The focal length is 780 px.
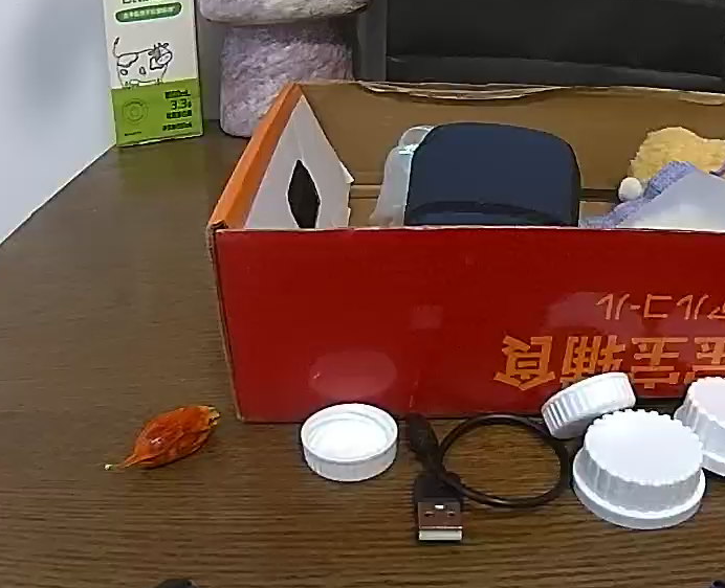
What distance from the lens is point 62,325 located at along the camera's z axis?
34.2cm

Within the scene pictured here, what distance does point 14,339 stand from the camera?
331 millimetres

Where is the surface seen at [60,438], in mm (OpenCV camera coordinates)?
(-109, 49, 262)

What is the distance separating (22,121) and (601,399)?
2.208 feet

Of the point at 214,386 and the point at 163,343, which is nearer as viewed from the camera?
the point at 214,386

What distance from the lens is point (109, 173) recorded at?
21.54 inches

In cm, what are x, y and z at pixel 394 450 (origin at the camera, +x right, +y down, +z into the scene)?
(1.0, 4.8, 23.9)

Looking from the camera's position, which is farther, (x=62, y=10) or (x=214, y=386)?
(x=62, y=10)

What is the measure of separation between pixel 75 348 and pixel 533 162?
21.0 centimetres

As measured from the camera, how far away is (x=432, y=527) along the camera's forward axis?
20.5 centimetres

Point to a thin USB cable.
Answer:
[461, 473]

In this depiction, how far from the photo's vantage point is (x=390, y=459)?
0.782ft

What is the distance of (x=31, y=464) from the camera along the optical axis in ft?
0.822

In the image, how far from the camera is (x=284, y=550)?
209 mm

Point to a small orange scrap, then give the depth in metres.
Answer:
[168, 436], 0.243 metres

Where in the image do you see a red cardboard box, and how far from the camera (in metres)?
(629,332), 0.239 metres

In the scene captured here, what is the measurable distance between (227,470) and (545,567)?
104 mm

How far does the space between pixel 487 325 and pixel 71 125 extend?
604mm

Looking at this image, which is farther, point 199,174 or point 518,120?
point 199,174

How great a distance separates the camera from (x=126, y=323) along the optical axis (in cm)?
33.9
